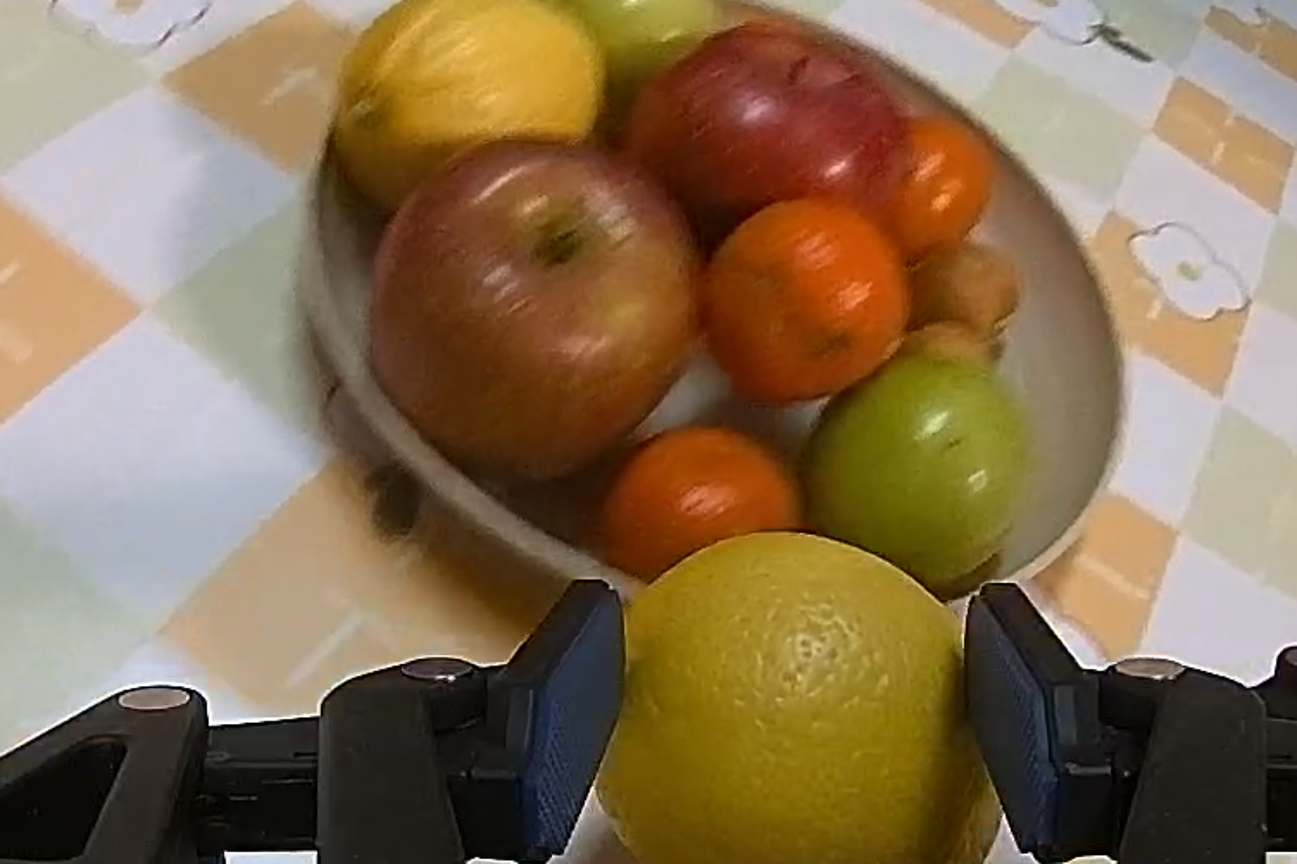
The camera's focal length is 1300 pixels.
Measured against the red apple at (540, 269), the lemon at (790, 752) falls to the right in the image.
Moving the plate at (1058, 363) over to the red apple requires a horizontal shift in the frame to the left.
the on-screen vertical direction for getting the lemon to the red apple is up
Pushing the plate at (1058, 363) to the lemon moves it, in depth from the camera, closer
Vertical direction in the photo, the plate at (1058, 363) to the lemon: down.
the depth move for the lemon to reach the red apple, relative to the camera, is farther
